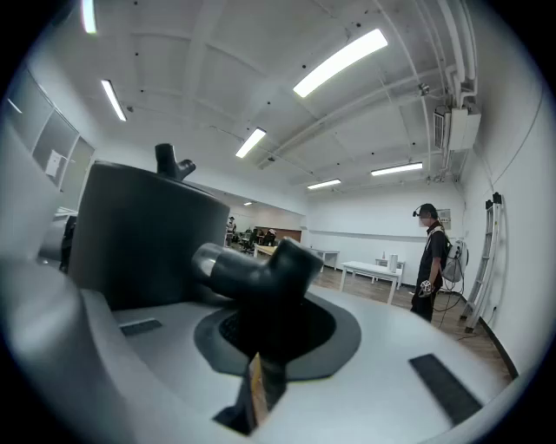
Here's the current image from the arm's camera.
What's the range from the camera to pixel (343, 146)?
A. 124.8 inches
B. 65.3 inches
A

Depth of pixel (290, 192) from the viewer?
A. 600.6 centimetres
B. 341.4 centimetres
A

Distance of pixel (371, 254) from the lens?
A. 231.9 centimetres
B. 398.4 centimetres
B

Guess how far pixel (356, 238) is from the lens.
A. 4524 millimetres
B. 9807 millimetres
A

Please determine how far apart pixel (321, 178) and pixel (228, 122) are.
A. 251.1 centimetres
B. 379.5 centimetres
B

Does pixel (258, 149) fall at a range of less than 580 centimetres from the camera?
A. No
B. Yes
B

